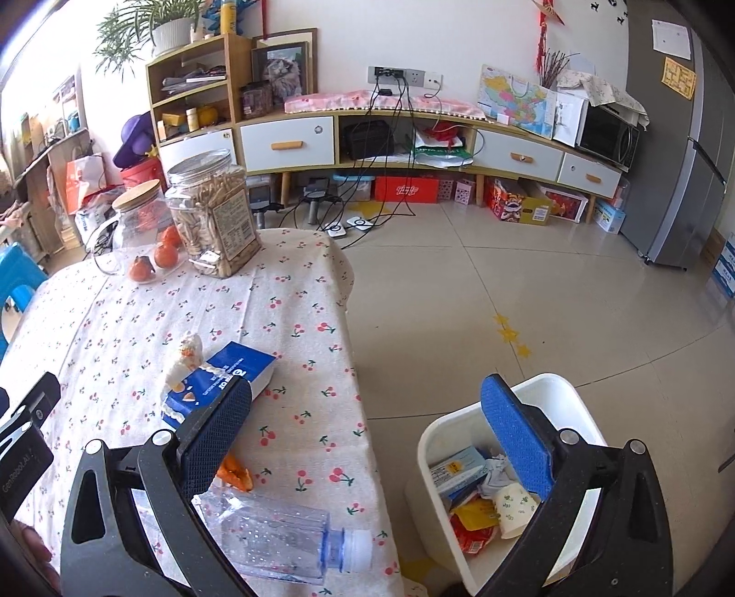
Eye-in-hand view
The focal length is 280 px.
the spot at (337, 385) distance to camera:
24.3 cm
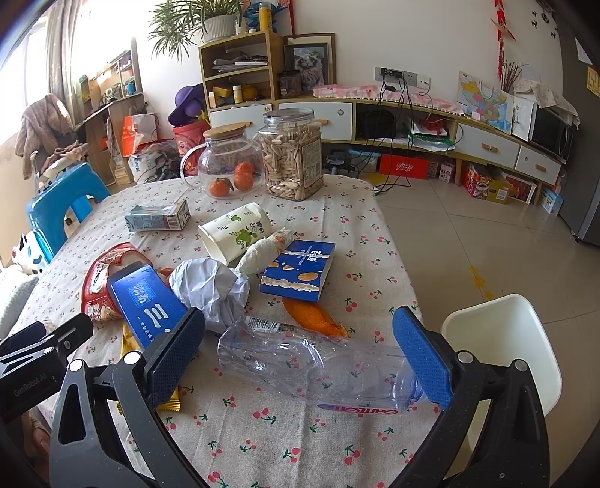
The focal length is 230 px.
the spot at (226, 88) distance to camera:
100.8 cm
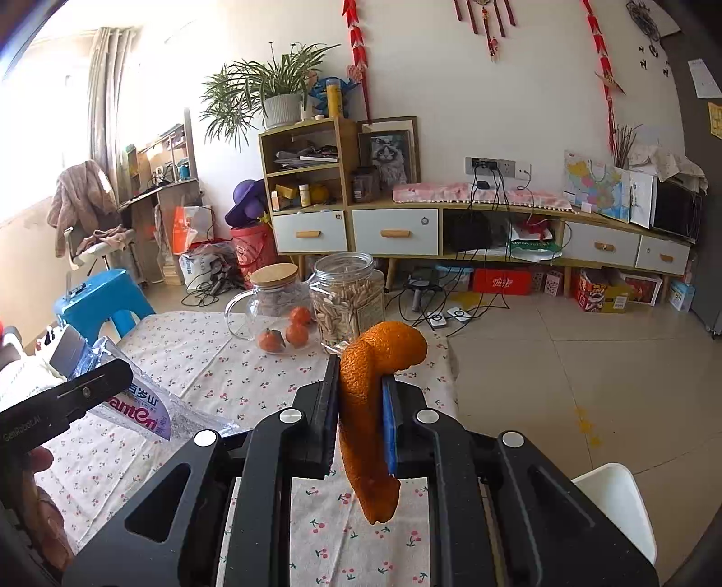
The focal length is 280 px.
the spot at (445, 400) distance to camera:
34.1 cm
